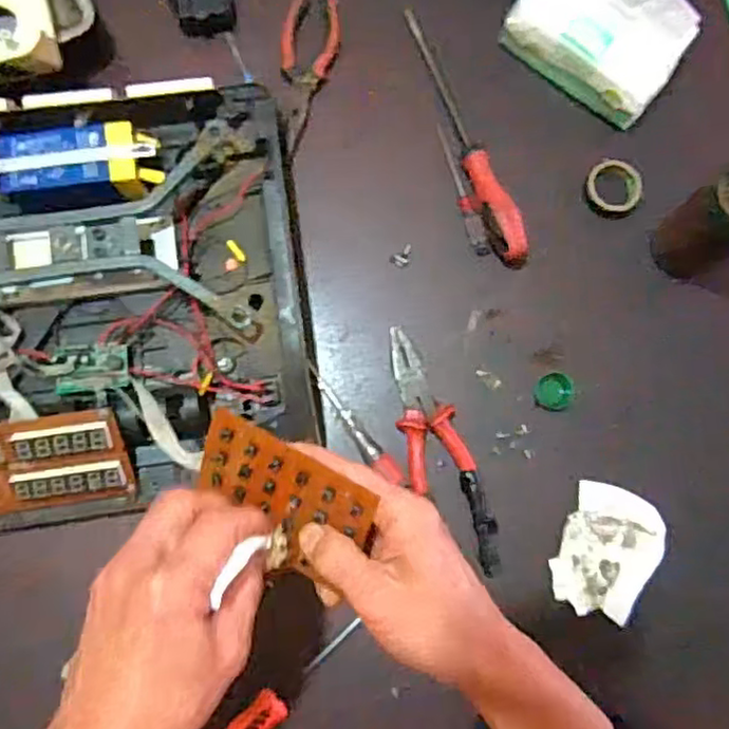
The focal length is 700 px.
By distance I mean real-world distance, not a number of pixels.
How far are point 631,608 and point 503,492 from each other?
13.5 centimetres

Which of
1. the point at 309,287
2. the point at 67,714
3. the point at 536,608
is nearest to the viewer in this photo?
the point at 67,714

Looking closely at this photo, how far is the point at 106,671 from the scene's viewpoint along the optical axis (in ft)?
1.045

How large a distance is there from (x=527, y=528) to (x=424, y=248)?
0.254 metres

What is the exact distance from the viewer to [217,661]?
1.099ft

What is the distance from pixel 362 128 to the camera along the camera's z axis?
0.619 meters

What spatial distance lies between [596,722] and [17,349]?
1.582 ft

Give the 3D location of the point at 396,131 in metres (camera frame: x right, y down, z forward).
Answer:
(0.030, -0.206, 0.619)

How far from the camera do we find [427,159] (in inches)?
24.21

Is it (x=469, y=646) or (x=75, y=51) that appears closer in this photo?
(x=469, y=646)

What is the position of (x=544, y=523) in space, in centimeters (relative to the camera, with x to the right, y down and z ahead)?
(14.9, 13.1, 56.1)

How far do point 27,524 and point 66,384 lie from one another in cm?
11.1

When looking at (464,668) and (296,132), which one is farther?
(296,132)

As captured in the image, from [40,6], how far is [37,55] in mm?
75

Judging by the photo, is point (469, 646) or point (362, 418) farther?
point (362, 418)

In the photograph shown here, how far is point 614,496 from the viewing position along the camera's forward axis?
56.4 centimetres

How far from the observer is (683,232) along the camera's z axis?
1.917ft

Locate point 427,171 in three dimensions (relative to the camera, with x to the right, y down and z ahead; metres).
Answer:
(0.056, -0.170, 0.613)

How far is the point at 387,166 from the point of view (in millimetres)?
616

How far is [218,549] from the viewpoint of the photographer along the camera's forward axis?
348 mm

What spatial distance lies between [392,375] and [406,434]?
5.2 centimetres

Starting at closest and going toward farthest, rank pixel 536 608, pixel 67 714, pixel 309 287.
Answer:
pixel 67 714 < pixel 536 608 < pixel 309 287

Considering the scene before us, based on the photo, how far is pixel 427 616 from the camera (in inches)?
13.50
